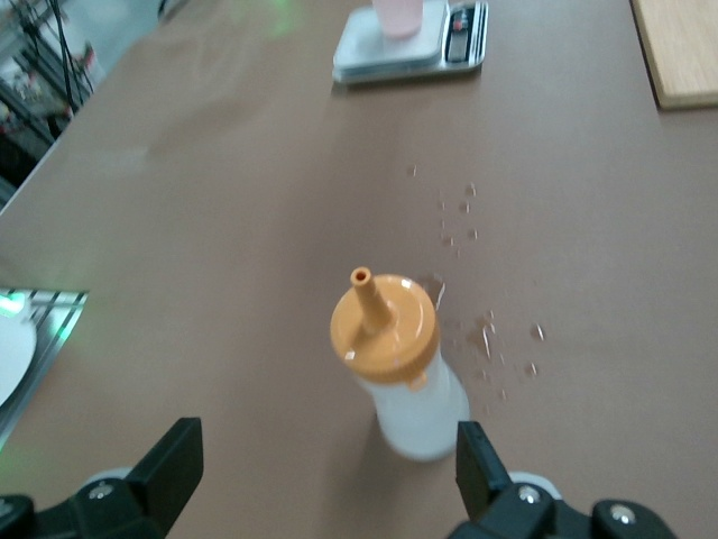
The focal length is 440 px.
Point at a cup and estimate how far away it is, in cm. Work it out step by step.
Pixel: (393, 17)
Opposite edges: (378, 19), (422, 19)
Size in pixels = 422 - 378 = 44 px
Actual size ≈ 5.8 cm
Depth = focal length * actual size / size in pixels = 440 * 5.8 / 44 = 58.0 cm
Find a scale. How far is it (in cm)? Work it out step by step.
Pixel: (447, 45)
Opposite edges: (338, 47), (485, 33)
Size in pixels = sqrt((485 - 338)^2 + (47 - 33)^2) = 148 px
Actual size ≈ 19.7 cm
Depth = focal length * actual size / size in pixels = 440 * 19.7 / 148 = 58.6 cm
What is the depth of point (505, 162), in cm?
46.0
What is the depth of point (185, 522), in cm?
34.0
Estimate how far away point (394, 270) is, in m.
0.422
